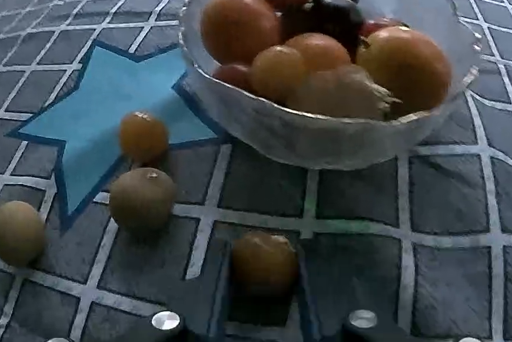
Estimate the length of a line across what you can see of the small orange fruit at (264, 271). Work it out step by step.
Physical size ≈ 2.2 cm
Edges: (264, 232), (264, 297)
Apparent size = 297 - 232 = 65 px
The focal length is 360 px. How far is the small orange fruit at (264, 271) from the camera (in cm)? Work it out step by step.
Depth = focal length · physical size / apparent size = 360 · 2.2 / 65 = 12.2 cm
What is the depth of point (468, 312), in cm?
10.6
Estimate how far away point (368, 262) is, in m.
0.125
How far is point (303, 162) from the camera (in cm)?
13.4
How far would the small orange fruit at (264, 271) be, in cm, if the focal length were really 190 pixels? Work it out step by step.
Depth = focal length · physical size / apparent size = 190 · 2.2 / 65 = 6.4 cm
